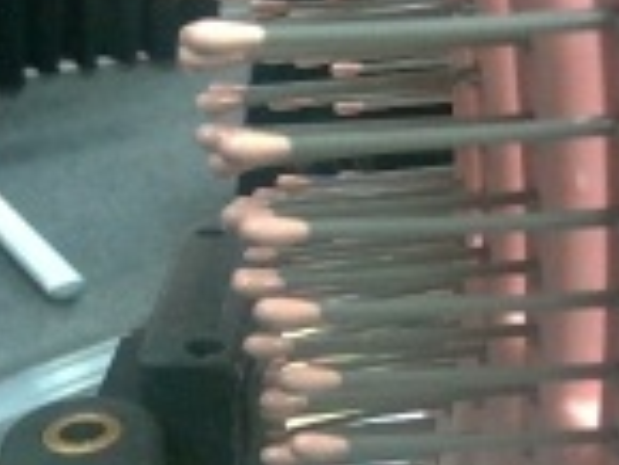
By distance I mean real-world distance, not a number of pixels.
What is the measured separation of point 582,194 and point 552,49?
0.010 meters

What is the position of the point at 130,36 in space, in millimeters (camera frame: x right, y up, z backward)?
(-467, 511, -2421)

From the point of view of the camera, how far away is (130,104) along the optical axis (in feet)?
7.574

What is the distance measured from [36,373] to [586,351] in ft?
4.756

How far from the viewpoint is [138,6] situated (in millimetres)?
2391

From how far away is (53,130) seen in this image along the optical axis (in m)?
2.117

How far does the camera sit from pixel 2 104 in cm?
218.1

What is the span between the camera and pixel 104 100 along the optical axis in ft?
7.541

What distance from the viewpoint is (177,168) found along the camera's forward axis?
81.16 inches

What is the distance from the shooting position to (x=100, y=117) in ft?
7.266

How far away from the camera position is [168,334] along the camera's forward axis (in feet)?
0.278

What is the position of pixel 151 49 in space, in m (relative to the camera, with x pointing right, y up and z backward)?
(-0.422, 0.491, -2.487)

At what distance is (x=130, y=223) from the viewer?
1.832 meters

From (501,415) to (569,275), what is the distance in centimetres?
1.4

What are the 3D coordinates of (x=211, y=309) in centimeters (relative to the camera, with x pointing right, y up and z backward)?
(-0.9, -0.7, -9.0)
